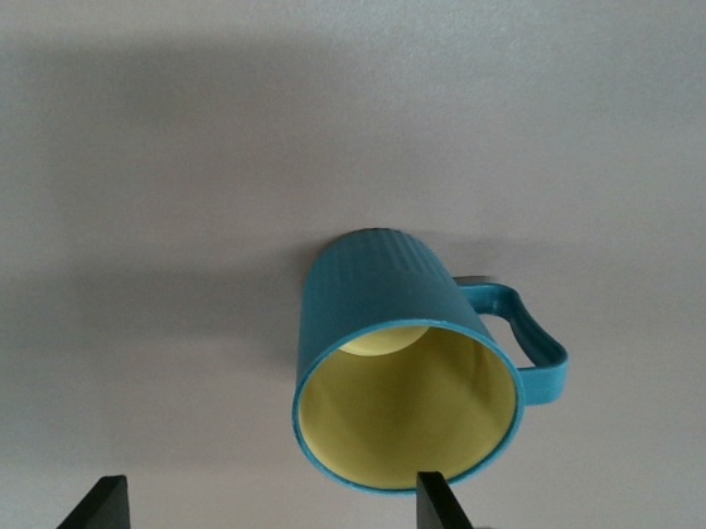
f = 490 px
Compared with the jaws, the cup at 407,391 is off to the right.
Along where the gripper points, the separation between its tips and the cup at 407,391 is 79 mm.
